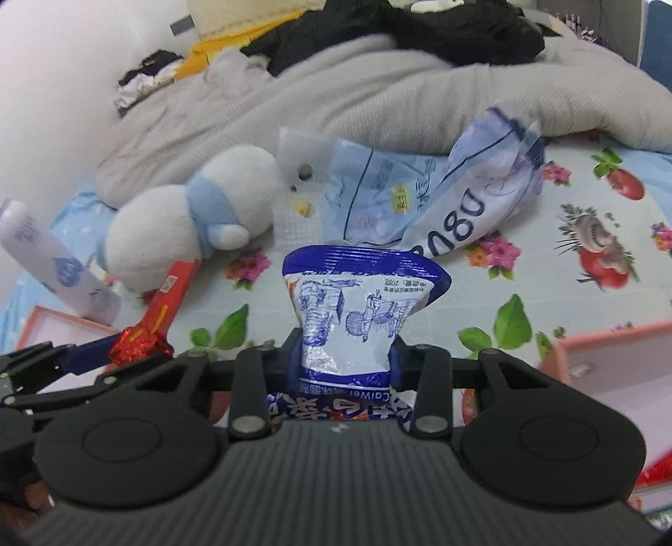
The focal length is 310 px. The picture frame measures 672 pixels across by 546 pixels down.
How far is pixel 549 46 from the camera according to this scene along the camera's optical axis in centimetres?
48.8

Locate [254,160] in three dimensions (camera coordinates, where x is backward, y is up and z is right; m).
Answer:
(-0.311, 0.107, -0.093)

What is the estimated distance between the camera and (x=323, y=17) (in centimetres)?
58.3

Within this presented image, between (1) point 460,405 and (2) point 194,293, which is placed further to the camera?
(2) point 194,293

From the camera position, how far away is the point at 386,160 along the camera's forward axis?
1.110 ft

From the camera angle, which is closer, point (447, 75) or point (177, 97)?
point (447, 75)

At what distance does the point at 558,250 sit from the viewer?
26.9cm

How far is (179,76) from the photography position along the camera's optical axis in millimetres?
1168

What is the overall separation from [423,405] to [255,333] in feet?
0.803

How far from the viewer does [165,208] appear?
28.0cm

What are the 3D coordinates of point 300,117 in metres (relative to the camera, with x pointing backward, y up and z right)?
(-0.370, 0.184, -0.052)

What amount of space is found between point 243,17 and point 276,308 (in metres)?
1.659

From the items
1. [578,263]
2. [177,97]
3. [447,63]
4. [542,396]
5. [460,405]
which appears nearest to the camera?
[542,396]

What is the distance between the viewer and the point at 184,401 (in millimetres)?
61

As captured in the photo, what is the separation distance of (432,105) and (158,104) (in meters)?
0.903

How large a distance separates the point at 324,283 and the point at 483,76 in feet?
1.403

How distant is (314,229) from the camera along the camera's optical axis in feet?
1.068

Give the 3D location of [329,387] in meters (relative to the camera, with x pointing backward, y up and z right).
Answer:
(-0.109, -0.047, -0.004)

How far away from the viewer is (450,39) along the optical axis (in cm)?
43.0

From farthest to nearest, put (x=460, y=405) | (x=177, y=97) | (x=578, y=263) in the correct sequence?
(x=177, y=97) > (x=578, y=263) > (x=460, y=405)

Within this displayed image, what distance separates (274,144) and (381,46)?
1.149 ft

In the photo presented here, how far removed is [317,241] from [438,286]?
0.656 feet

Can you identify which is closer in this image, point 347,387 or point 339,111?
point 347,387
